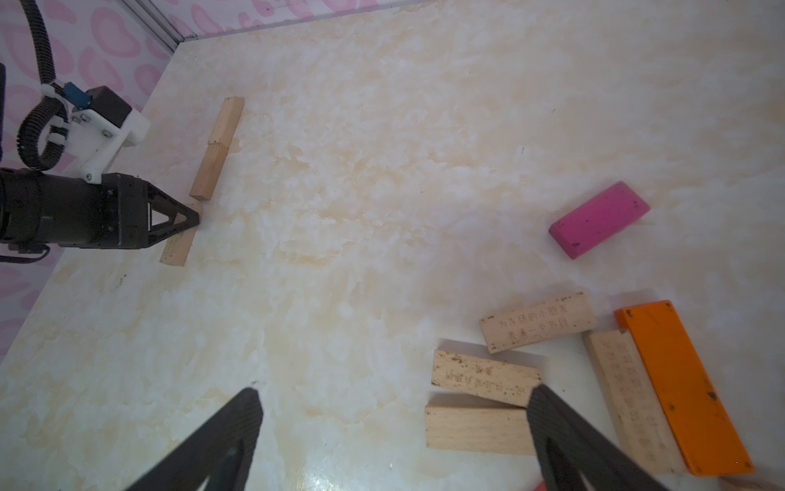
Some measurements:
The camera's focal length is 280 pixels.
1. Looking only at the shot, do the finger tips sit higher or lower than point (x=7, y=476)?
In the shot, the finger tips appear higher than point (x=7, y=476).
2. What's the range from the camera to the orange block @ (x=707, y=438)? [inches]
6.2 inches.
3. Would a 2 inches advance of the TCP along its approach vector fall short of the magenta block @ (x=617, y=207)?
Yes
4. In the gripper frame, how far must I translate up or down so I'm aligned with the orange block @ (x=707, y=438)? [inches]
About 2.9 inches down.
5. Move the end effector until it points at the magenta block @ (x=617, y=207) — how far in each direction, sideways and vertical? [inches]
6.7 inches to the right and 0.8 inches up to line up with the magenta block @ (x=617, y=207).
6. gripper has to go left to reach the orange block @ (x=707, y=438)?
No
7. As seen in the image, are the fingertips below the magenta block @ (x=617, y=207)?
Yes.
